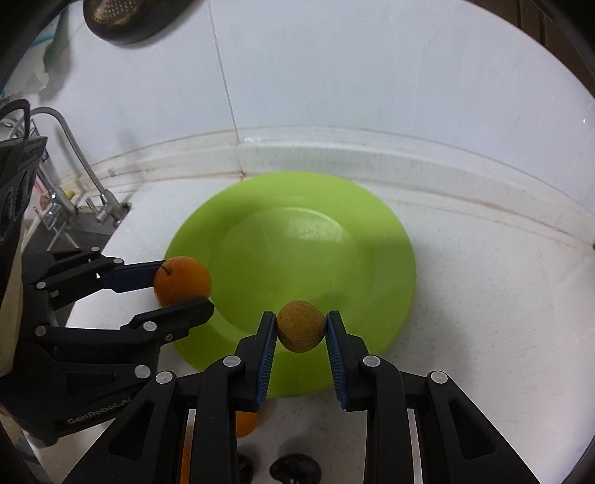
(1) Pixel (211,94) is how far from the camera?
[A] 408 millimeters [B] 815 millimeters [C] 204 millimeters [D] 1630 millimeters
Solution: C
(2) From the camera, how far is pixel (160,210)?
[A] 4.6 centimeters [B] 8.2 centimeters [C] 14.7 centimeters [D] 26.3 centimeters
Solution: D
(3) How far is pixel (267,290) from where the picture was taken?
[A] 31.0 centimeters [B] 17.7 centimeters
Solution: B
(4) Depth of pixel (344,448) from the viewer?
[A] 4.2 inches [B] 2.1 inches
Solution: A
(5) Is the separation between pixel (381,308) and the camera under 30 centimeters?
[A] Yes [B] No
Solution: A
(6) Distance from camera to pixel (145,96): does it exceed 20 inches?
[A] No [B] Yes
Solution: A
